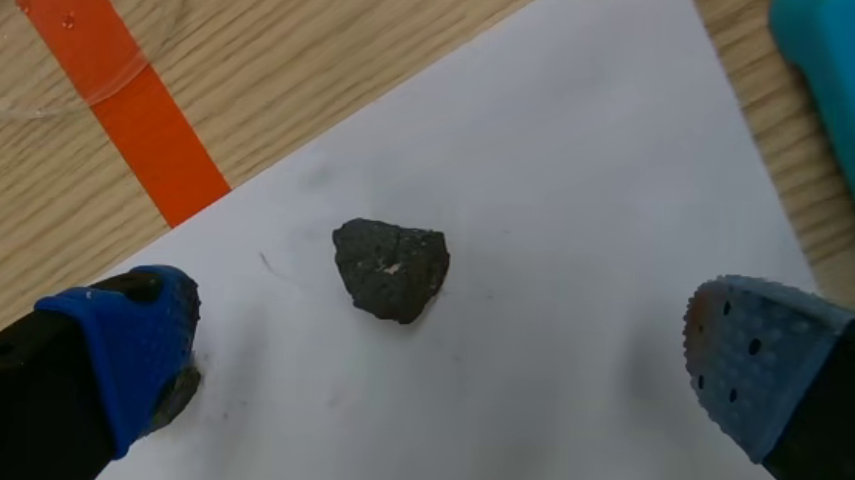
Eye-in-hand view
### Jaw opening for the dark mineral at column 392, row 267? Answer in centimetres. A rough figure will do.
3 cm

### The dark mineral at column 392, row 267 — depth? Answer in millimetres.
140 mm

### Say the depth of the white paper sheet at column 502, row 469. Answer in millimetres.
171 mm

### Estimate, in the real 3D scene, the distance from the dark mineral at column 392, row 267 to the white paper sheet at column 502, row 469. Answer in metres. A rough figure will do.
0.07 m

